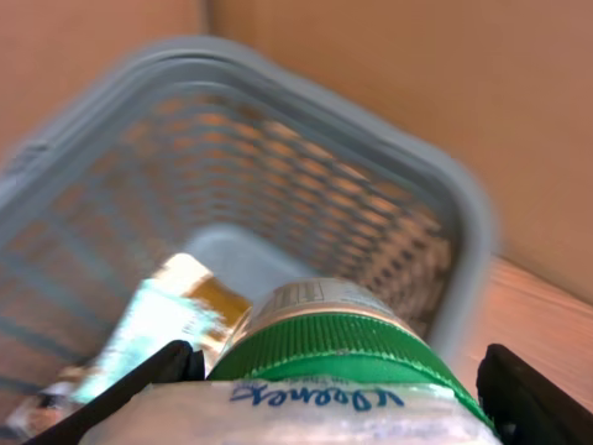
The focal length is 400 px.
**Work out whether the spot at pixel (89, 318) or the spot at pixel (562, 261) is the more distant one. Reply in plain English.**
The spot at pixel (562, 261) is the farther one.

**Depth reading at the spot at pixel (398, 251)? Reply in plain English.**
The depth is 0.37m.

**I need to know which of the spot at pixel (498, 323) and the spot at pixel (161, 409) is farther from the camera. Reply in plain English.**
I think the spot at pixel (498, 323).

**Can you tell how far the spot at pixel (155, 244) is from the camera? Reply in plain English.**
Around 0.44m.

